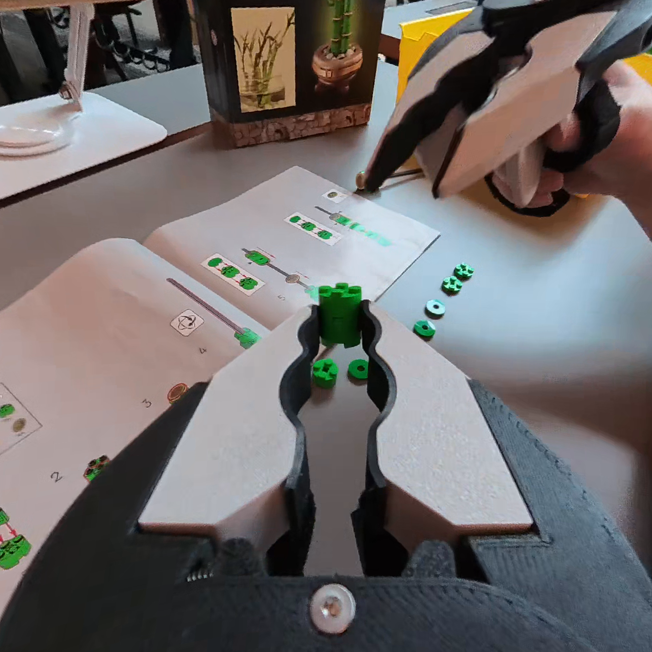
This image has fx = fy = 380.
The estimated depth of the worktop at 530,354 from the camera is 10.7 in.
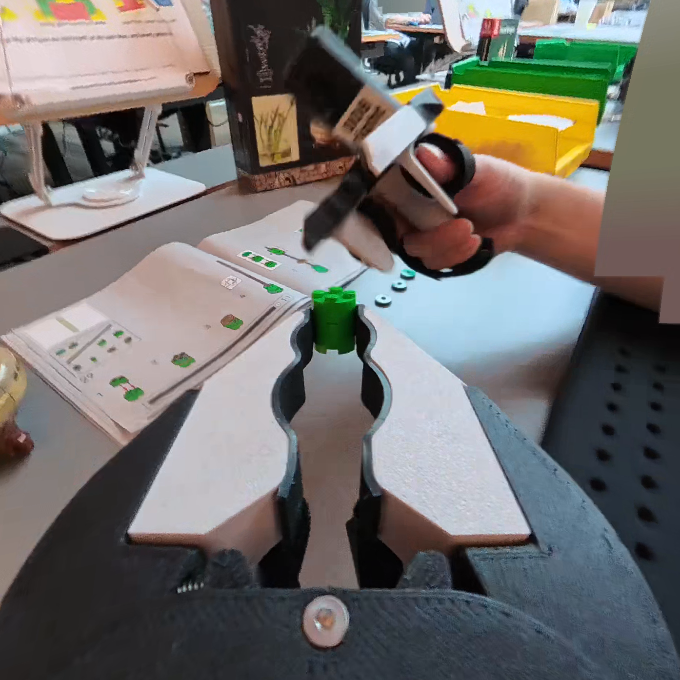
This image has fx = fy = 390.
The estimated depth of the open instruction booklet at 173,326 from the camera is 13.1 in.
